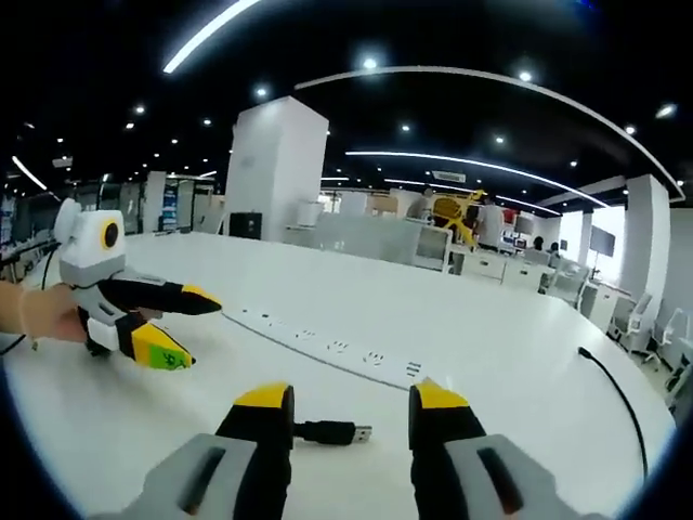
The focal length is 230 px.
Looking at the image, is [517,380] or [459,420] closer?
[459,420]

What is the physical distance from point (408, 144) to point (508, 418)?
4.964m

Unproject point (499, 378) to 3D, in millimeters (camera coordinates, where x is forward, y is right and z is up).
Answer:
(195, 166, -114)

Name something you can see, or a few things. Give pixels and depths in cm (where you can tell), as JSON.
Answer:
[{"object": "black cable", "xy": [314, 431]}, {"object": "power strip", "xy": [325, 347], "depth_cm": 24.2}, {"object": "desk", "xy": [520, 358], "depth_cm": 23.1}, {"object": "USB plug", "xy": [354, 434], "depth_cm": 12.6}]

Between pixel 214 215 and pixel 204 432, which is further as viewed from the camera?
pixel 214 215

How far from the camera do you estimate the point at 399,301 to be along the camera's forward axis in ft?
1.354

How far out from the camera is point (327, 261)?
714 mm

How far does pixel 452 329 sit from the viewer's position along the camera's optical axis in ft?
1.028

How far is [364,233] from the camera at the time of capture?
2.907 feet

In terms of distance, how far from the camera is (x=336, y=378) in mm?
197

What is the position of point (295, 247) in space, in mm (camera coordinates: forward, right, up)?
(930, -225, 116)

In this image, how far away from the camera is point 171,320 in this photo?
23.9cm

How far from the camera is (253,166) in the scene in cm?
255.2

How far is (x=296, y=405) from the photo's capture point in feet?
0.513

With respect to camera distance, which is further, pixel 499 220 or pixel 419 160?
pixel 419 160

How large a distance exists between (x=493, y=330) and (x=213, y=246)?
954 mm

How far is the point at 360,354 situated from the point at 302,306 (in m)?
0.148

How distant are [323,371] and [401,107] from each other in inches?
148.32
